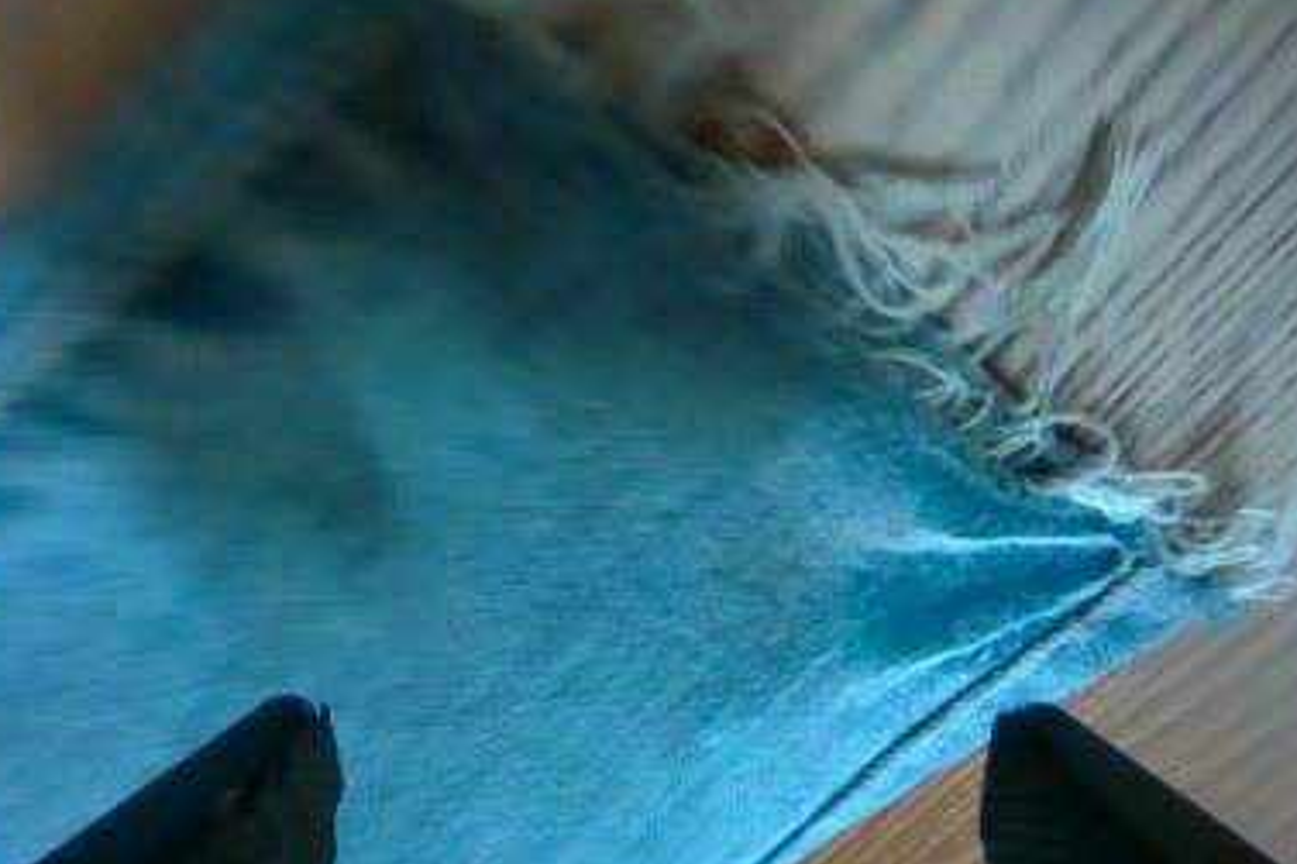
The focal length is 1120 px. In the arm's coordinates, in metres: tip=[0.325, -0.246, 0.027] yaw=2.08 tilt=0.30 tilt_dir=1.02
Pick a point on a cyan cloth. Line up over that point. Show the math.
Cyan cloth: pixel (366, 425)
Spot straight below the gripper: (612, 490)
Offset right in the image: about -0.023 m
Offset up in the image: about 0.012 m
Image right, in the arm's axes = (cos(yaw), sin(yaw)) = (cos(2.08), sin(2.08)) = (-0.487, 0.873)
Image up, in the arm's axes = (-sin(yaw), cos(yaw)) = (-0.873, -0.487)
Move = offset right * image right + offset up * image up = -0.023 * (-0.487, 0.873) + 0.012 * (-0.873, -0.487) = (0.001, -0.026) m
Target = tip + move = (0.325, -0.246) + (0.001, -0.026) = (0.326, -0.272) m
Length of the move = sqrt(0.001^2 + (-0.026)^2) = 0.026 m
Lined up before moving (within 0.02 m)? 0.026 >= 0.02, so no
